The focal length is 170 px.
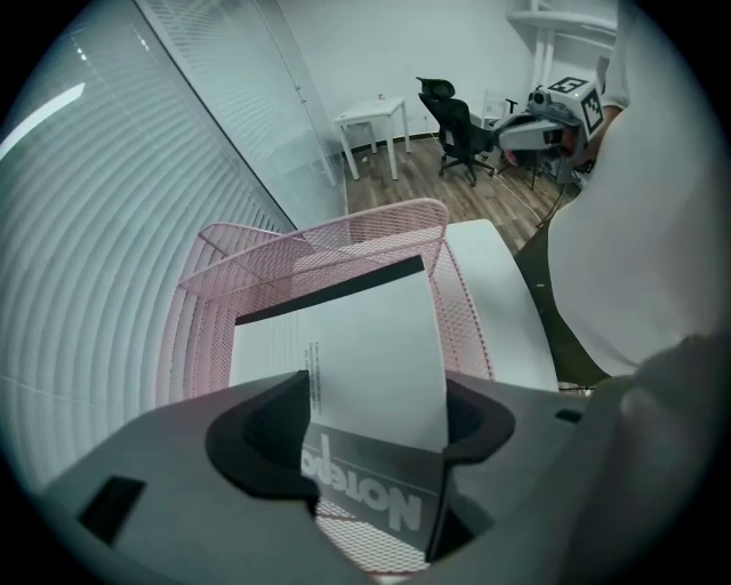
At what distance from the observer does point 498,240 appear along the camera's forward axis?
1.242 ft

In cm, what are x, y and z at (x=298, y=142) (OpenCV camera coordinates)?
(-34.9, -80.3, 72.0)

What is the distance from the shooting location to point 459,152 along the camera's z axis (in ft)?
4.293

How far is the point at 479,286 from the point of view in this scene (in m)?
0.348

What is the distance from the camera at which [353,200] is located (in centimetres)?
172.1

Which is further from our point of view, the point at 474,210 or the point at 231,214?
the point at 474,210

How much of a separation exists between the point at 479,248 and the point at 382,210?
1.285ft

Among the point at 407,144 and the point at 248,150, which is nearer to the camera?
the point at 248,150

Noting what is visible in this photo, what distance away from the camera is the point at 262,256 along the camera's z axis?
143mm

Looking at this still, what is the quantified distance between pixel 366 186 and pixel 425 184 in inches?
25.86

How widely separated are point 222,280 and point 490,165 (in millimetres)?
2768

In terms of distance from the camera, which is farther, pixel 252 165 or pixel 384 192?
pixel 384 192

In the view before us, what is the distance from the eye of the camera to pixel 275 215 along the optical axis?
0.474 m

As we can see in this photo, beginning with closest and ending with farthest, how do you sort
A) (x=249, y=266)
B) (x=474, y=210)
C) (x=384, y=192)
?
1. (x=249, y=266)
2. (x=474, y=210)
3. (x=384, y=192)

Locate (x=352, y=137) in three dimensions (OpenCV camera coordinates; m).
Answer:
(-0.168, -2.294, 2.055)

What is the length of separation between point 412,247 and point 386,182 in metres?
2.000

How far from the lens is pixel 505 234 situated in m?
1.182

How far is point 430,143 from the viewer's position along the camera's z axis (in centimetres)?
199.0

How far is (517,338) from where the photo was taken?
0.285 m

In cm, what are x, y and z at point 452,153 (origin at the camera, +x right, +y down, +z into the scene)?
(91.1, -141.4, 136.6)

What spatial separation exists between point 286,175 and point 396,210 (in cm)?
67.8

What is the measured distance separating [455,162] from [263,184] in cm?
205.7

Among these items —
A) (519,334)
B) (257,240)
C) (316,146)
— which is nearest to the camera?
(257,240)
